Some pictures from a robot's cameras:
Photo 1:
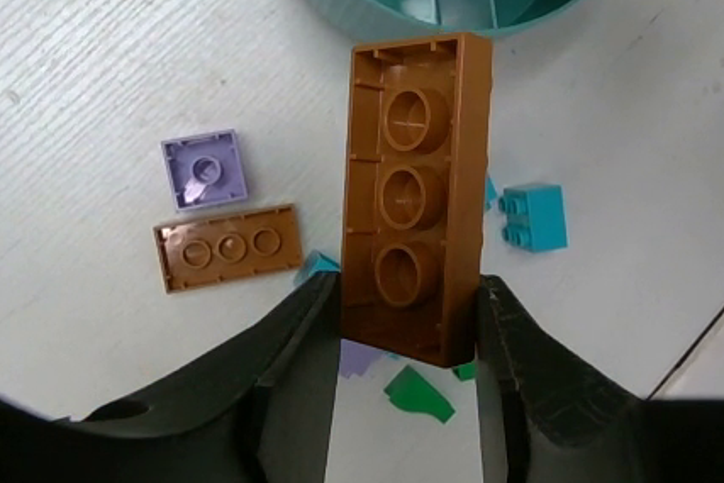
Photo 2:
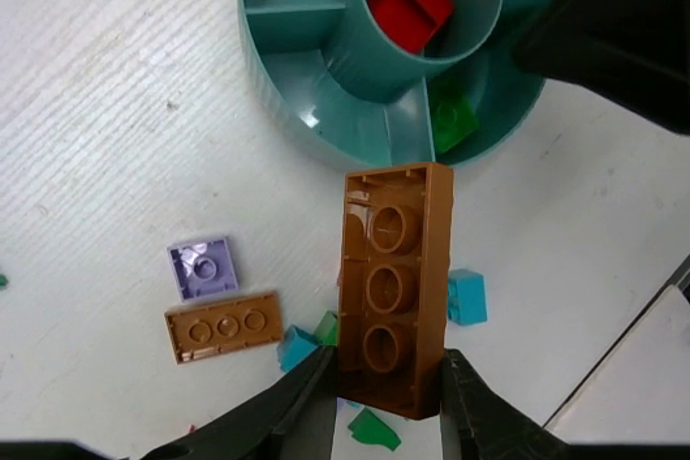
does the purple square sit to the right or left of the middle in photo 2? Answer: left
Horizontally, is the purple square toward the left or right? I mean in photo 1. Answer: left
